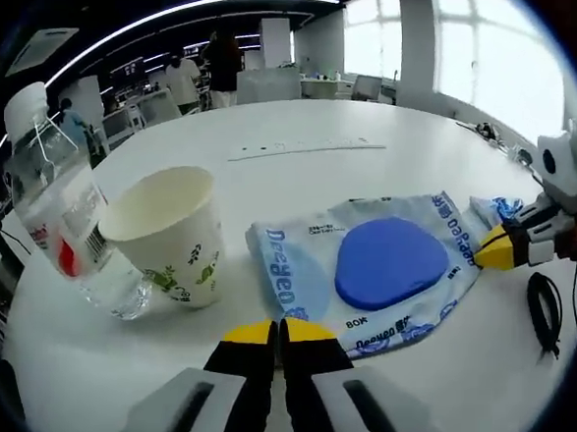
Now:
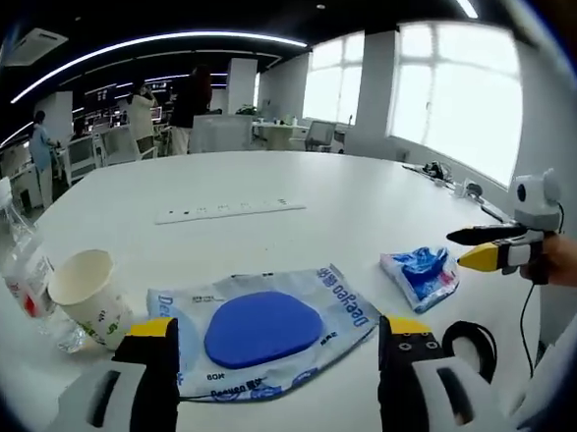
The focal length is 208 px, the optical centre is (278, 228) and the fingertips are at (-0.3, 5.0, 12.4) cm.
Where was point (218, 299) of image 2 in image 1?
[339, 229]
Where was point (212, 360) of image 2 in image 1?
[348, 303]
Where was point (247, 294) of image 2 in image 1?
[369, 220]
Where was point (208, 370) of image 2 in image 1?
[346, 316]
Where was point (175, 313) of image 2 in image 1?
[290, 250]
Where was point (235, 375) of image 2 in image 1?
[380, 317]
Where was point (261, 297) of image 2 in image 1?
[386, 224]
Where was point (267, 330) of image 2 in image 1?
[403, 259]
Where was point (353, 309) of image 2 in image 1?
[465, 250]
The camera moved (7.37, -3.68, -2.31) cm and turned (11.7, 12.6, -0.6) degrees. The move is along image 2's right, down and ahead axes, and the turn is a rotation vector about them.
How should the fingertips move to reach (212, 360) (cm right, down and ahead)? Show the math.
Same point in image 1: (348, 303)
Lens distortion: too large to triangulate
Depth: about 14.1 cm
Right of the camera: about -5.5 cm
Down from the camera: about 11.0 cm
Offset = (right, down, depth) - fingertips = (-5.5, 11.0, 14.1) - (-0.3, 5.0, 12.4) = (-5.2, 6.0, 1.7) cm
Is that point where the fingertips would close? no
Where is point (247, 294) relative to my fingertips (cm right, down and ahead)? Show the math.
Same point in image 1: (369, 220)
Lens distortion: too large to triangulate
Depth: about 20.6 cm
Right of the camera: about -3.3 cm
Down from the camera: about 6.8 cm
Offset = (right, down, depth) - fingertips = (-3.3, 6.8, 20.6) - (-0.3, 5.0, 12.4) = (-3.0, 1.8, 8.2) cm
Is that point where the fingertips would close? no
